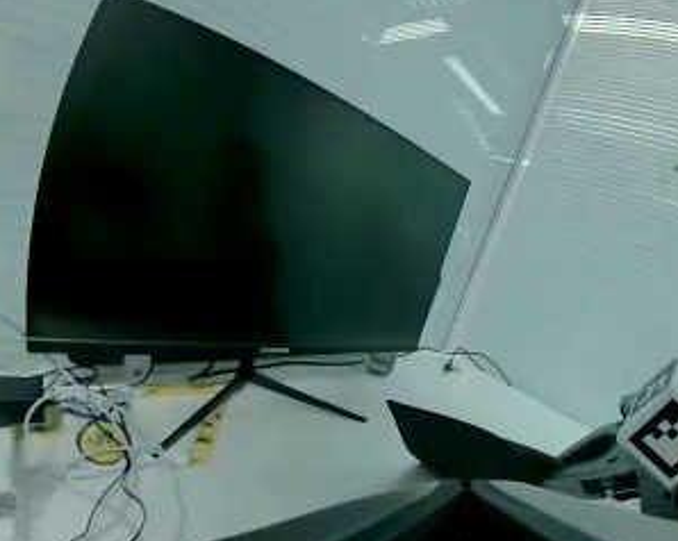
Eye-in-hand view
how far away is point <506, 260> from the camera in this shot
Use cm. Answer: Around 101.4cm.
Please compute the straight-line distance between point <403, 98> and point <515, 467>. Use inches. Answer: Around 28.5in.
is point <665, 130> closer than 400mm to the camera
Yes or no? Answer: No.
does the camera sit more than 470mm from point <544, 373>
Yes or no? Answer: Yes.
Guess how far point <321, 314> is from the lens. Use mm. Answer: Around 536mm.
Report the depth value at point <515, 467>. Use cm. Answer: Around 29.8cm.
